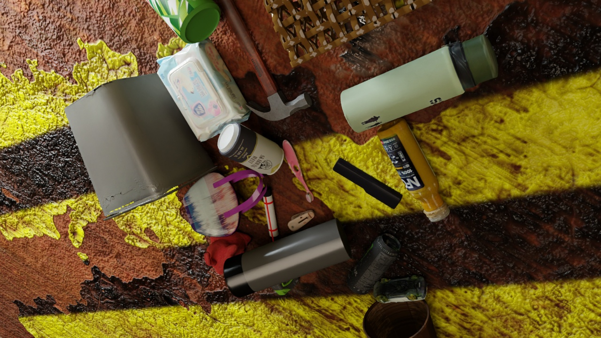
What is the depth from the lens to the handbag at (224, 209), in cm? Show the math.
Edges: (183, 197), (262, 196)
Physical span across the view ≈ 16.1 cm
Apparent span = √((262 - 183)² + (197 - 196)²) = 79 px
Focal length ≈ 430 px
Distance = focal length × physical span / apparent span = 430 × 16.1 / 79 = 87.6 cm
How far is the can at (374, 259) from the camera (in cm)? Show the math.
Edges: (395, 237), (353, 291)
Physical span across the view ≈ 13.5 cm
Apparent span = √((395 - 353)² + (291 - 237)²) = 68 px
Distance = focal length × physical span / apparent span = 430 × 13.5 / 68 = 85.4 cm
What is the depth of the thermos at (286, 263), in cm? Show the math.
Edges: (225, 280), (343, 238)
Physical span across the view ≈ 24.7 cm
Apparent span = √((343 - 225)² + (280 - 238)²) = 125 px
Distance = focal length × physical span / apparent span = 430 × 24.7 / 125 = 85.0 cm
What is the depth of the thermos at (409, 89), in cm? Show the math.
Edges: (345, 117), (494, 52)
Physical span across the view ≈ 25.3 cm
Apparent span = √((494 - 345)² + (117 - 52)²) = 163 px
Distance = focal length × physical span / apparent span = 430 × 25.3 / 163 = 66.7 cm
